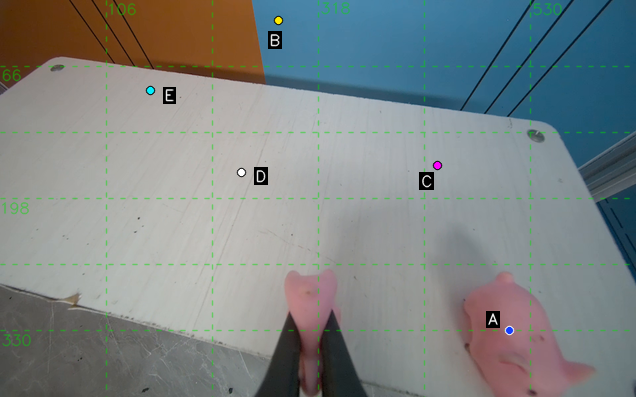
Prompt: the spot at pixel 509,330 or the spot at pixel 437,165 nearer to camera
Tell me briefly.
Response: The spot at pixel 509,330 is closer.

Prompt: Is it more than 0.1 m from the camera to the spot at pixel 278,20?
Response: Yep

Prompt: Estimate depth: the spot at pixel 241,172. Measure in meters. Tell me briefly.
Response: 0.166 m, roughly.

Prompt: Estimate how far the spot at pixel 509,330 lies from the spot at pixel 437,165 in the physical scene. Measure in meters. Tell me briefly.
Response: approx 0.105 m

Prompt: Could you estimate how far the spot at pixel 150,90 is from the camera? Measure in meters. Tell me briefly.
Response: Depth: 0.215 m.

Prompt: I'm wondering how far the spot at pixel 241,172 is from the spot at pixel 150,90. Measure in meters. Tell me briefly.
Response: approx 0.138 m

